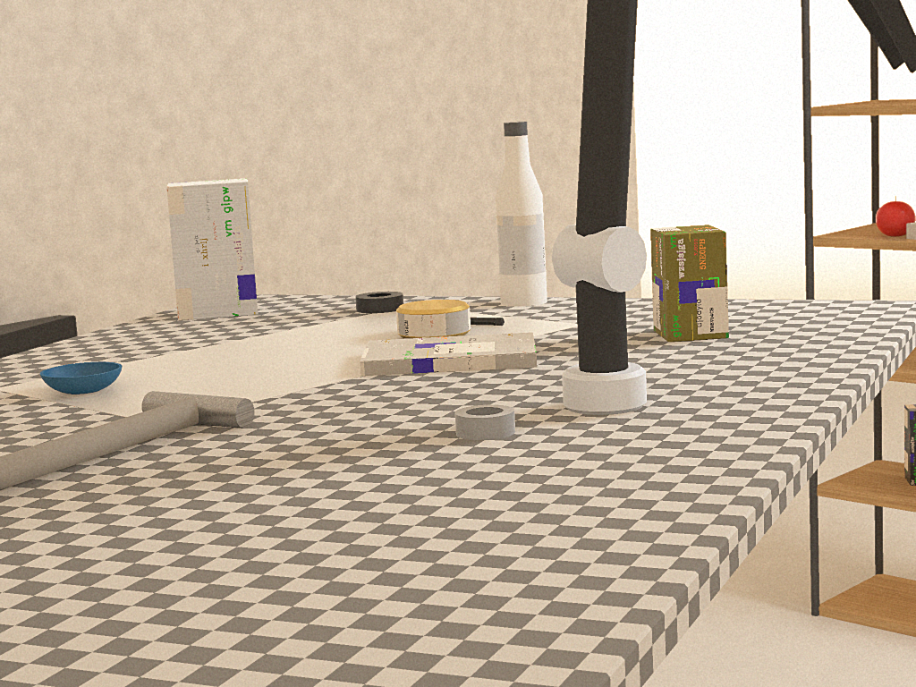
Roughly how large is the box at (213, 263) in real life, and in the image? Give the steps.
Physical span ~ 17.5 cm
Edge pixels: (207, 181), (217, 316)
Span in the image = sqrt((217 - 207)**2 + (316 - 181)**2) = 135 px
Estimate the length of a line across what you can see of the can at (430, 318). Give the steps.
Physical span ~ 8.3 cm
Edge pixels: (397, 320), (470, 316)
Span in the image = sqrt((470 - 397)**2 + (320 - 316)**2) = 73 px
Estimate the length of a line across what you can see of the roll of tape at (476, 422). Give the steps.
Physical span ~ 5.0 cm
Edge pixels: (455, 422), (514, 422)
Span in the image = 514 - 455 = 59 px
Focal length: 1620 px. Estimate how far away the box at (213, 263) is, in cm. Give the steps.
Depth = focal length * physical span / span in the image = 1620 * 17.5 / 135 = 210.0 cm
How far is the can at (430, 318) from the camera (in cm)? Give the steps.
Depth = focal length * physical span / span in the image = 1620 * 8.3 / 73 = 184.2 cm
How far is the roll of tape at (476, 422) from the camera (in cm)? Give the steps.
Depth = focal length * physical span / span in the image = 1620 * 5.0 / 59 = 137.3 cm
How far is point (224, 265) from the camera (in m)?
2.09
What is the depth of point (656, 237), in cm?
177.7
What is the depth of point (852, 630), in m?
3.10
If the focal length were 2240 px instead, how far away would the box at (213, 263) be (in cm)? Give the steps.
Depth = focal length * physical span / span in the image = 2240 * 17.5 / 135 = 290.4 cm
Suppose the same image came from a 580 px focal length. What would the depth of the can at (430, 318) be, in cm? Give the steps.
Depth = focal length * physical span / span in the image = 580 * 8.3 / 73 = 65.9 cm
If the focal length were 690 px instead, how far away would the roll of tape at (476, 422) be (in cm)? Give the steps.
Depth = focal length * physical span / span in the image = 690 * 5.0 / 59 = 58.5 cm
